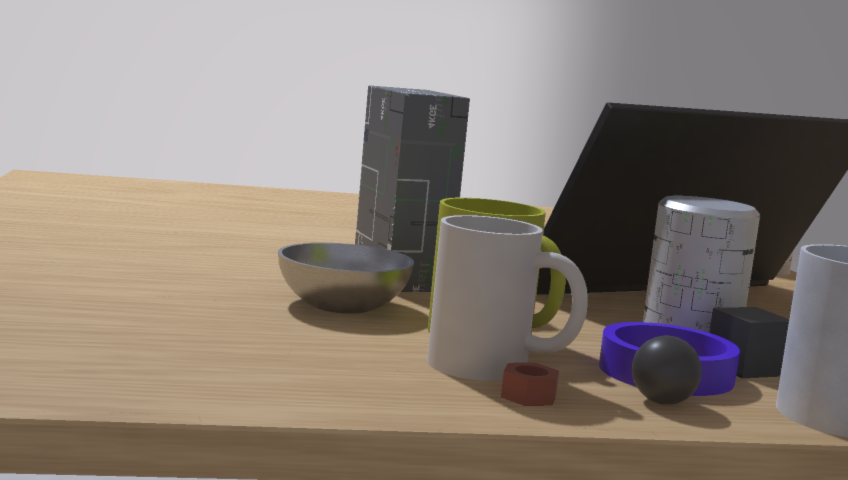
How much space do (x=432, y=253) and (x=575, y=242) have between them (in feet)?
0.403

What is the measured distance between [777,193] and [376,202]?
369 mm

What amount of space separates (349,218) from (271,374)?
0.601m

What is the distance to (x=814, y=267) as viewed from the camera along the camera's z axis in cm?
65.6

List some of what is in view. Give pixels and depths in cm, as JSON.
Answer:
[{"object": "can", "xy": [699, 260], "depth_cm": 78.6}, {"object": "nut", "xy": [530, 384], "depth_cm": 64.9}]

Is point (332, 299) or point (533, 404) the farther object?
point (332, 299)

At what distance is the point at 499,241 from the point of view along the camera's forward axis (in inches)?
26.62

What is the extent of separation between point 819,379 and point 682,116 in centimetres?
28.5

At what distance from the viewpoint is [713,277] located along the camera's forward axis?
0.786 m

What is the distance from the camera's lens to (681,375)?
65.8 cm

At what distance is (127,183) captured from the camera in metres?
1.359

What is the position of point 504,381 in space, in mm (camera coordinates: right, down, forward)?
(49, 86, 660)

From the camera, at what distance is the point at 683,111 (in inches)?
34.21

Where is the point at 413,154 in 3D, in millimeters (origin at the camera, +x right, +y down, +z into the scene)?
(-9, -70, 892)

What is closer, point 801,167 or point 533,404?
point 533,404

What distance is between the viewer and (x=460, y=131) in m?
0.904

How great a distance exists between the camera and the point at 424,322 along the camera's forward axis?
82.3 centimetres
